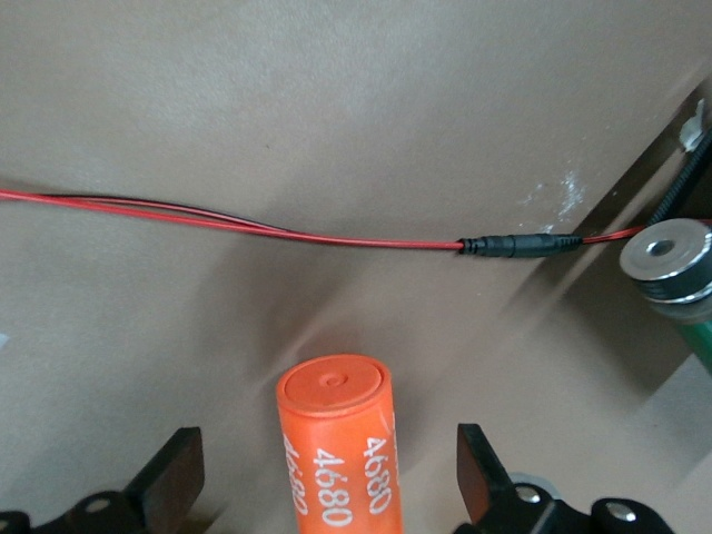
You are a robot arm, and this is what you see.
Point to the orange cylinder.

column 333, row 445

If I'm looking through this camera, how far away is the spot at pixel column 42, row 256 (m)?

roughly 0.157 m

How far off is the spot at pixel column 110, row 474 from the spot at pixel column 246, row 89 (m)?

roughly 0.168 m

